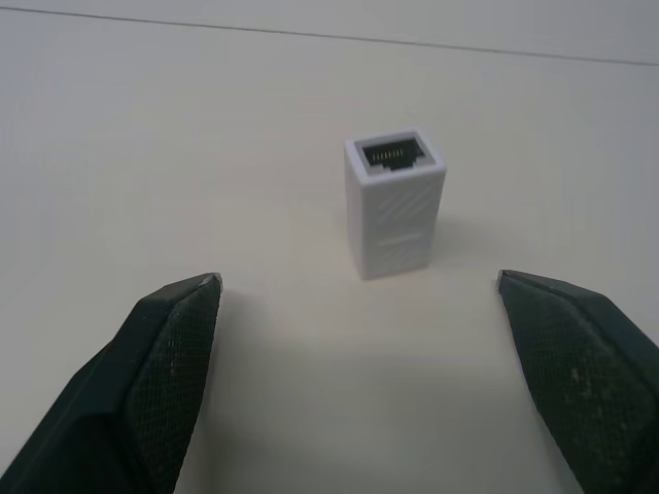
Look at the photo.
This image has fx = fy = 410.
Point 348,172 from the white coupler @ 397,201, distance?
0.6 inches
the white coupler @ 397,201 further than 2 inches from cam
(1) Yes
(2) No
1
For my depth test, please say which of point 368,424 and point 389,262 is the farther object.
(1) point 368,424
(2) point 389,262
2
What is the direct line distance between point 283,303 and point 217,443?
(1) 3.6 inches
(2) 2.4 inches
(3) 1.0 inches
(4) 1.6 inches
4
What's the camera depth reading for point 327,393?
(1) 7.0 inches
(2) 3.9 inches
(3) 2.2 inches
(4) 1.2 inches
2
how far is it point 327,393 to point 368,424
0.5 inches
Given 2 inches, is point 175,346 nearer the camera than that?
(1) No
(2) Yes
1
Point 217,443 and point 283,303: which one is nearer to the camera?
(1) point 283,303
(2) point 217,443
2
